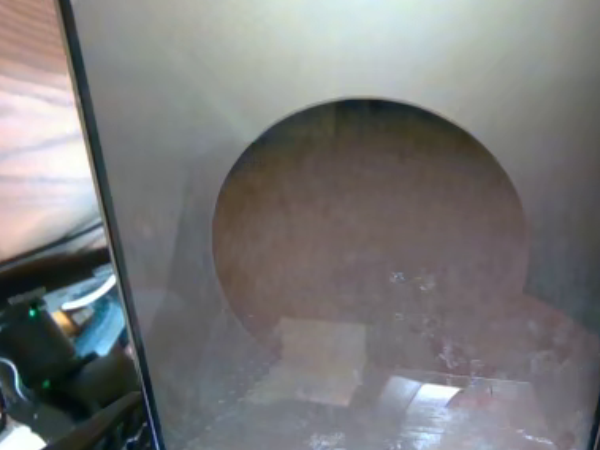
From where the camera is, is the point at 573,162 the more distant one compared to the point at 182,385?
No
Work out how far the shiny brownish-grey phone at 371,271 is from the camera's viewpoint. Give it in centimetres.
Approx. 7.8 centimeters
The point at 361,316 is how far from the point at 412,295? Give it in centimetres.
Approx. 0.9 centimeters
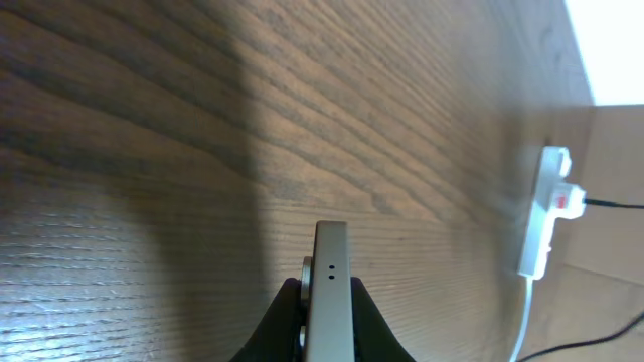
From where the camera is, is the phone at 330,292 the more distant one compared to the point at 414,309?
No
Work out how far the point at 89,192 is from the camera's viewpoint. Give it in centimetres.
Approx. 10.4 centimeters
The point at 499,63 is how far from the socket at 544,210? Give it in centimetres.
Approx. 27.0 centimeters
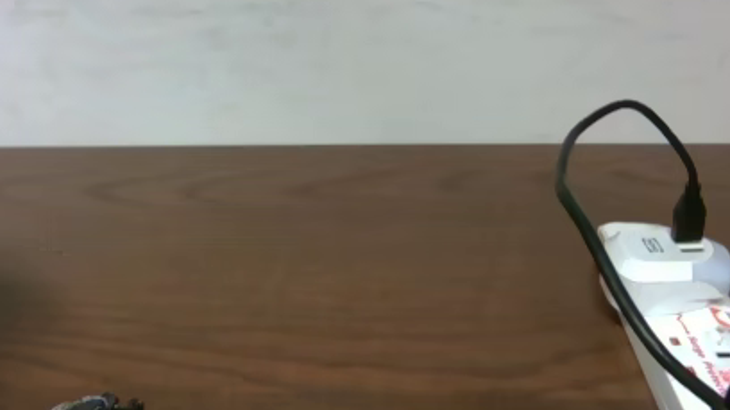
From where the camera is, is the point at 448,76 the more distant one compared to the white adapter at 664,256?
Yes
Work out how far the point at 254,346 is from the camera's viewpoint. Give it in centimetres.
Approx. 36.6 centimeters
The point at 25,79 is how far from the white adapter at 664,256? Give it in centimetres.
Approx. 63.4 centimeters
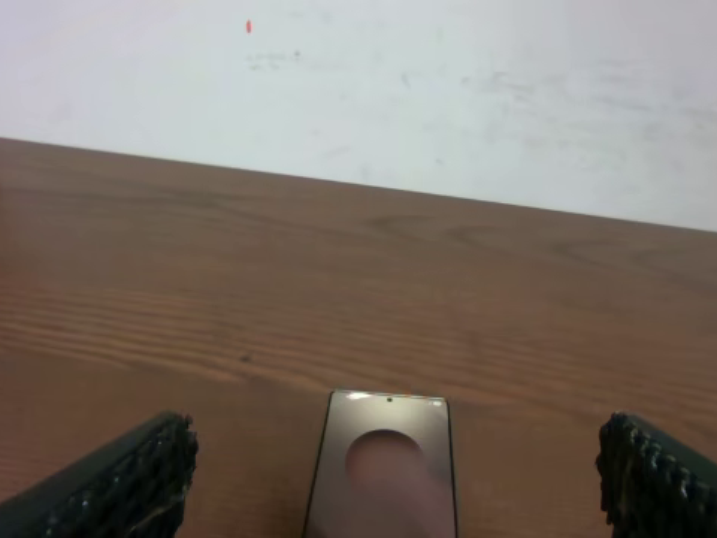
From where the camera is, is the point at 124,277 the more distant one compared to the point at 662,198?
No
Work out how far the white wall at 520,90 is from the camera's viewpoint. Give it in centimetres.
Approx. 53.2 centimeters
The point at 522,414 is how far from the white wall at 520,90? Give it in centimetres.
Approx. 37.9 centimeters
